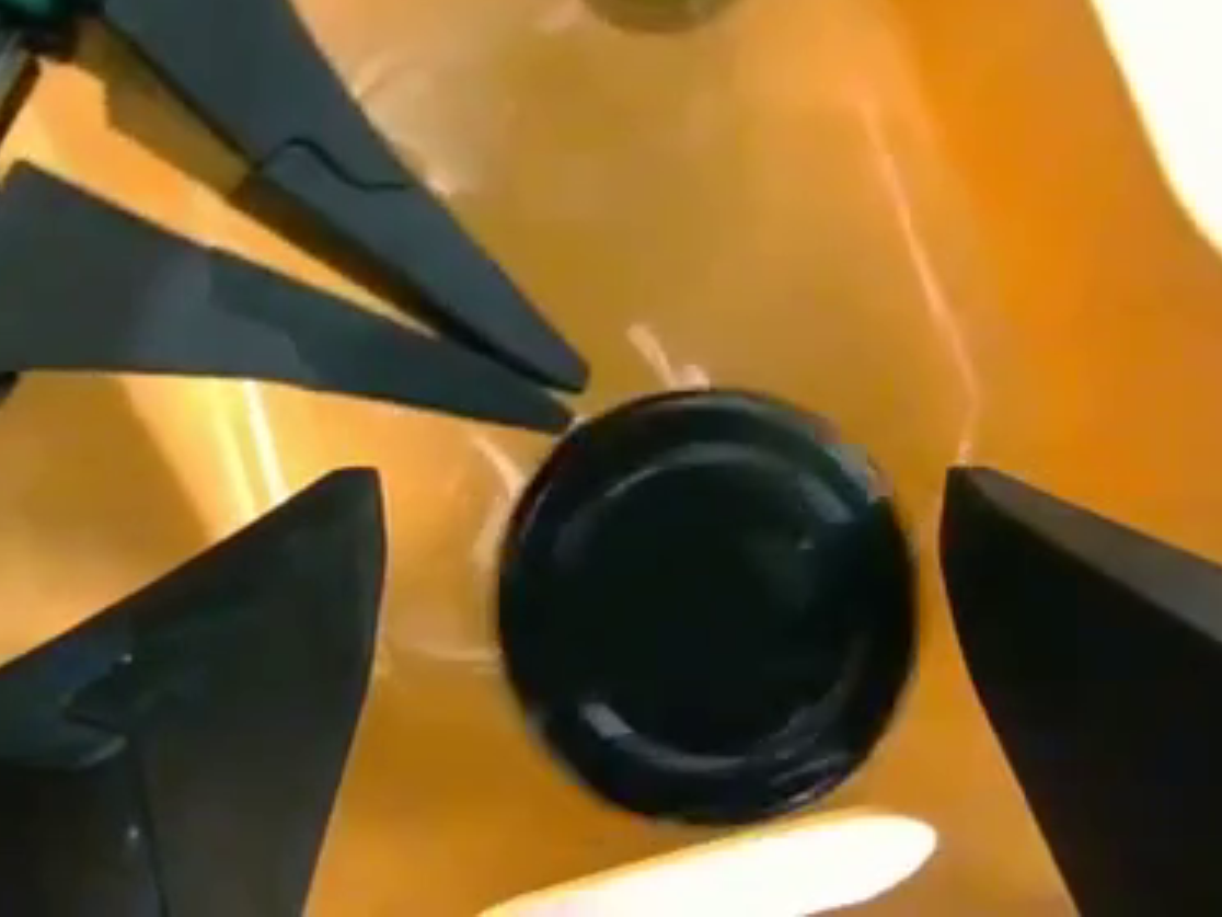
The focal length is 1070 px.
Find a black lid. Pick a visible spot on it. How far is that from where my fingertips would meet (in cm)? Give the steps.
Where the fingertips would meet: pixel (675, 509), depth ≈ 10.9 cm
Black lid: pixel (711, 599), depth ≈ 11.5 cm
Ahead = object depth − fingertip depth = 11.5 − 10.9 = 0.6 cm
Right of the fingertips ≈ 0.4 cm
Down from the fingertips ≈ 1.1 cm
Total distance = √(ahead² + right² + down²) = √(0.6² + 0.4² + 1.1²) = 1.3 cm
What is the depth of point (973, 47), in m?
0.194
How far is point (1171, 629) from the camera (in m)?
0.071
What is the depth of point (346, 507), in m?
0.094
